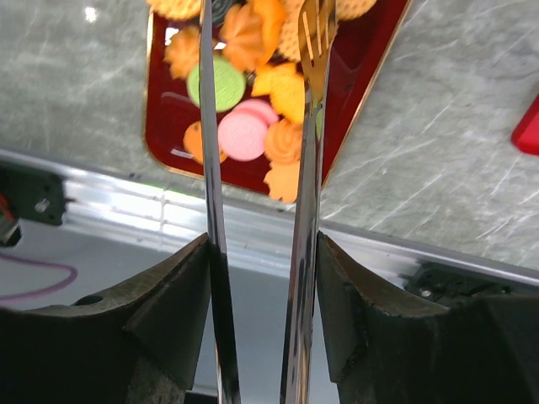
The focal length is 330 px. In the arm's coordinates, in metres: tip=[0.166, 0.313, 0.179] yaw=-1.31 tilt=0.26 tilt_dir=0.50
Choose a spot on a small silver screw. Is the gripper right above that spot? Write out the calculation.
Small silver screw: at (44, 204)
Spot straight below the gripper: (282, 116)
Error right in the picture ≈ -0.254 m
Error up in the picture ≈ -0.104 m
Picture right, in the arm's axes = (cos(yaw), sin(yaw)) = (cos(-1.31), sin(-1.31)) = (0.258, -0.966)
Picture up, in the arm's axes = (-sin(yaw), cos(yaw)) = (0.966, 0.258)
Move = error right × picture right + error up × picture up = -0.254 × (0.258, -0.966) + (-0.104) × (0.966, 0.258) = (-0.166, 0.219) m
New position = tip + move = (0.166, 0.313) + (-0.166, 0.219) = (0.000, 0.532) m
Distance to move = √((-0.166)² + 0.219²) = 0.275 m
Lined up (within 0.02 m)? 0.275 ≥ 0.02, so no
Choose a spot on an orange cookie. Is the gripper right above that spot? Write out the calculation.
Orange cookie: at (281, 178)
Spot straight below the gripper: (282, 116)
Error right in the picture ≈ 0.000 m
Error up in the picture ≈ -0.058 m
Picture right, in the arm's axes = (cos(yaw), sin(yaw)) = (cos(-1.31), sin(-1.31)) = (0.258, -0.966)
Picture up, in the arm's axes = (-sin(yaw), cos(yaw)) = (0.966, 0.258)
Move = error right × picture right + error up × picture up = 0.000 × (0.258, -0.966) + (-0.058) × (0.966, 0.258) = (-0.056, -0.015) m
New position = tip + move = (0.166, 0.313) + (-0.056, -0.015) = (0.110, 0.298) m
Distance to move = √((-0.056)² + (-0.015)²) = 0.058 m
Lined up (within 0.02 m)? 0.058 ≥ 0.02, so no
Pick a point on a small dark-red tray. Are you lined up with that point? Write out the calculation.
Small dark-red tray: at (364, 39)
Spot straight below the gripper: (282, 116)
Error right in the picture ≈ 0.060 m
Error up in the picture ≈ 0.057 m
Picture right, in the arm's axes = (cos(yaw), sin(yaw)) = (cos(-1.31), sin(-1.31)) = (0.258, -0.966)
Picture up, in the arm's axes = (-sin(yaw), cos(yaw)) = (0.966, 0.258)
Move = error right × picture right + error up × picture up = 0.060 × (0.258, -0.966) + 0.057 × (0.966, 0.258) = (0.071, -0.043) m
New position = tip + move = (0.166, 0.313) + (0.071, -0.043) = (0.237, 0.270) m
Distance to move = √(0.071² + (-0.043)²) = 0.083 m
Lined up (within 0.02 m)? 0.083 ≥ 0.02, so no
